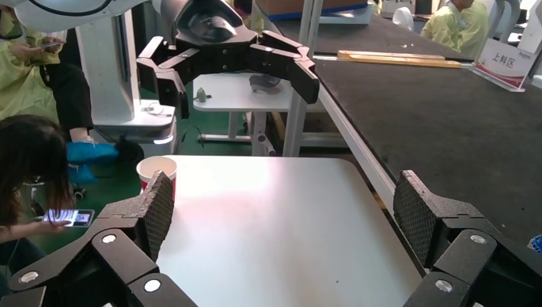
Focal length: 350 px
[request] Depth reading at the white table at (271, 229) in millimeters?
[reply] The distance between the lens and the white table at (271, 229) is 727 mm.
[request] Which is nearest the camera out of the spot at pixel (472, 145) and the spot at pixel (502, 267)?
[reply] When the spot at pixel (472, 145) and the spot at pixel (502, 267) are compared by distance to the camera, the closer is the spot at pixel (502, 267).
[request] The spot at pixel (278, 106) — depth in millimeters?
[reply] The camera sees the spot at pixel (278, 106) at a depth of 1411 mm.
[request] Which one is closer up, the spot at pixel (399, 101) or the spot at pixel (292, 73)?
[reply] Depth-wise, of the spot at pixel (399, 101) and the spot at pixel (292, 73), the nearer is the spot at pixel (292, 73).
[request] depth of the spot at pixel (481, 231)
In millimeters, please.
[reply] From the lens, the spot at pixel (481, 231) is about 106 mm away.
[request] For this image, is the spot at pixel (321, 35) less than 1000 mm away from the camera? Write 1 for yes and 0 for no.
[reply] 0
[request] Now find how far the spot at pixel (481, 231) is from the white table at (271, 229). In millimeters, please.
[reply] The Euclidean distance from the white table at (271, 229) to the spot at pixel (481, 231) measures 639 mm.
